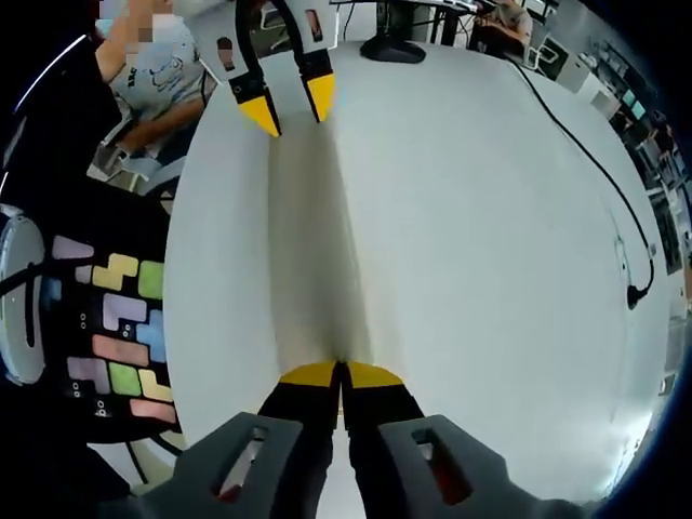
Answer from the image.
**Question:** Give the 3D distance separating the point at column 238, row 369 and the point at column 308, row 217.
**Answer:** approximately 14.7 cm

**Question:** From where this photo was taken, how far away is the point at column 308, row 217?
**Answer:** approximately 19.1 cm

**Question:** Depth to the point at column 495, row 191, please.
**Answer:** approximately 16.9 cm

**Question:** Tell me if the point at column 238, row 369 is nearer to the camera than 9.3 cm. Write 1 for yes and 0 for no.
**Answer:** 0

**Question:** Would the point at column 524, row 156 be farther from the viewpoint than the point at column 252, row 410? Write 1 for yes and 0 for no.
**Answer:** 1

